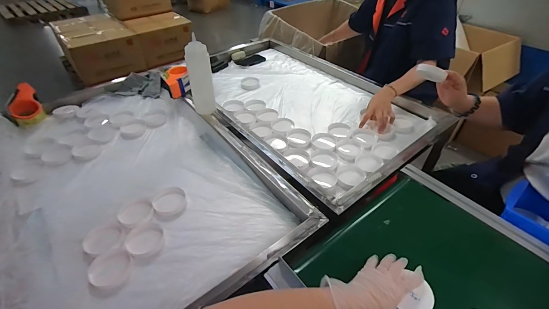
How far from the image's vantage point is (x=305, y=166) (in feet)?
2.546

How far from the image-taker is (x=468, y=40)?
1.946 metres

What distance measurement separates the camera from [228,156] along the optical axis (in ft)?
2.657

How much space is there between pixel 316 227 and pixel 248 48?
1.148 m

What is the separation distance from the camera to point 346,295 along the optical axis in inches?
16.44

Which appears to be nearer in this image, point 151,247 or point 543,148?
point 151,247

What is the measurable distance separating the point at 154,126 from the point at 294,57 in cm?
77.5

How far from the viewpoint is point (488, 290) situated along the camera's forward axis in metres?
0.486

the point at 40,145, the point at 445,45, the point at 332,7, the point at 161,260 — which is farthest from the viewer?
the point at 332,7

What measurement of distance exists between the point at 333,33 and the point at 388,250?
1325mm

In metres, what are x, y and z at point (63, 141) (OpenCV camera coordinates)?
(-0.670, -0.041, 0.869)

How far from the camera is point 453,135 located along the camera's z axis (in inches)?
79.63

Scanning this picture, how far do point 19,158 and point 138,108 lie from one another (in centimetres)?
37.4

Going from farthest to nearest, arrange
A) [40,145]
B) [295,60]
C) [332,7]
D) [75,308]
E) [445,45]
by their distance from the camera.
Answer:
[332,7], [295,60], [445,45], [40,145], [75,308]

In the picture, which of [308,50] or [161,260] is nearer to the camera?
[161,260]

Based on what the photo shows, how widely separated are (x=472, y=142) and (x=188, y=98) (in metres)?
1.993

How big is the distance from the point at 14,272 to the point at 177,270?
0.996 ft

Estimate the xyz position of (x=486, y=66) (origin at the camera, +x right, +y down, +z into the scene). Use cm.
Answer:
(126.3, -52.5, 163.4)

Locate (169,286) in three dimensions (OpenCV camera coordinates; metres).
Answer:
(-0.201, 0.253, 0.527)

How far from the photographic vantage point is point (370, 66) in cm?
133.2

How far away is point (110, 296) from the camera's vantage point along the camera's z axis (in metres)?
0.510

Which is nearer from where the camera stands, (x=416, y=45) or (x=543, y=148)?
(x=543, y=148)

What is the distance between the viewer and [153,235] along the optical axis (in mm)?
611
